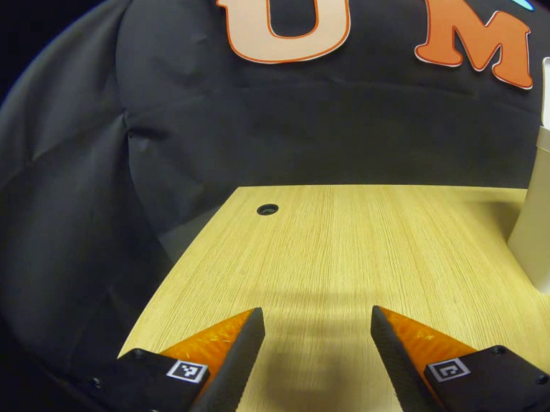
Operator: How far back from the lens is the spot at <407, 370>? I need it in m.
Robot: Around 0.059m.
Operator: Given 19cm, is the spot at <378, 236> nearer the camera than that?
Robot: No.
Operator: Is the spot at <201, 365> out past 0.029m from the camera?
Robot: Yes.
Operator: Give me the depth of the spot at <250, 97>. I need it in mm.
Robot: Roughly 512mm.
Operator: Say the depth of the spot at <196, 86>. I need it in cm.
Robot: Roughly 50.4cm.
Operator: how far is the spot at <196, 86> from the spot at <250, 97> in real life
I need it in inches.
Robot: 6.2in
